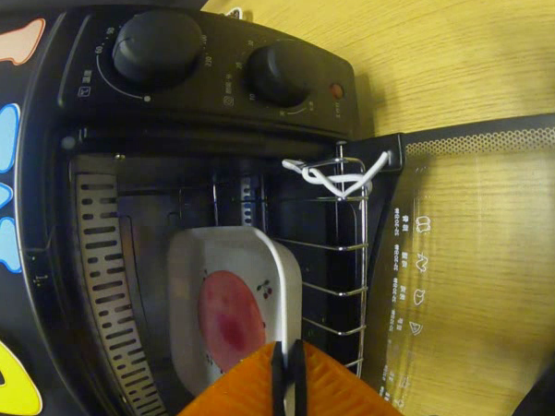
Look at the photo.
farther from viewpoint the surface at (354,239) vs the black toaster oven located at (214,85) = surface at (354,239)
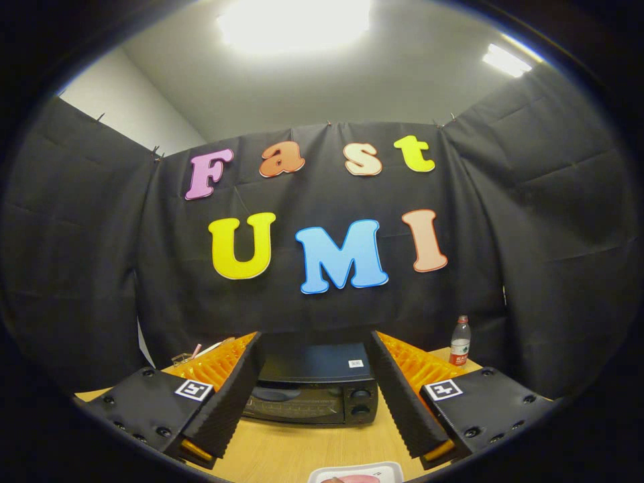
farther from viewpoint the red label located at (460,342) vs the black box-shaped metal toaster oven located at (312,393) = red label
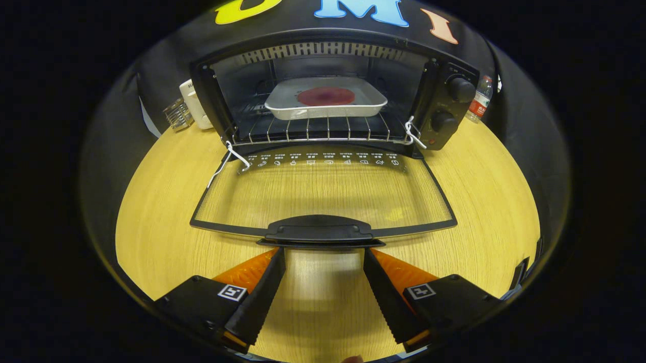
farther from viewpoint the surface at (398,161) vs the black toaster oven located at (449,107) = surface at (398,161)
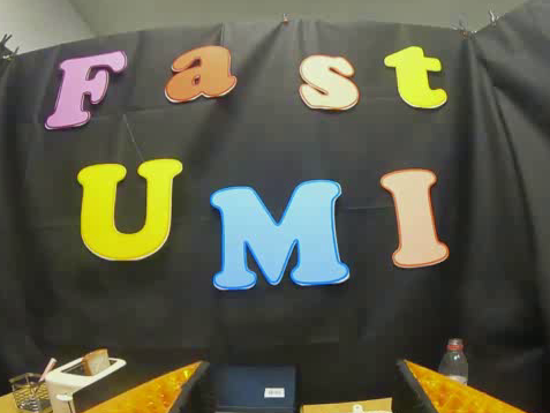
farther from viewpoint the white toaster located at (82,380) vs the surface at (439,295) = surface at (439,295)
